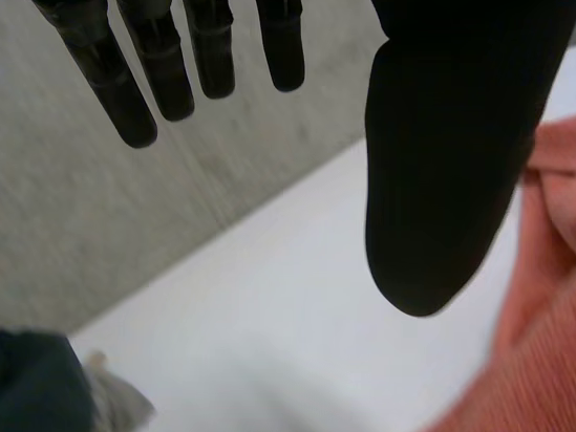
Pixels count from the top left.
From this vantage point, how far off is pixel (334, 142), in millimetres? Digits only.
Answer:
809
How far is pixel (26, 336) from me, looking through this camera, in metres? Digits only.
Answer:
0.310
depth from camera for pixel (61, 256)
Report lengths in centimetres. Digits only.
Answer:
58.7
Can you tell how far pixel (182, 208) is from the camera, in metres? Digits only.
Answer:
0.669
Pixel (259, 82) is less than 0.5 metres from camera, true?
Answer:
No
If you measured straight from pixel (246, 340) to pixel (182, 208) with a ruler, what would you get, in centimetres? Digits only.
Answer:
33.0
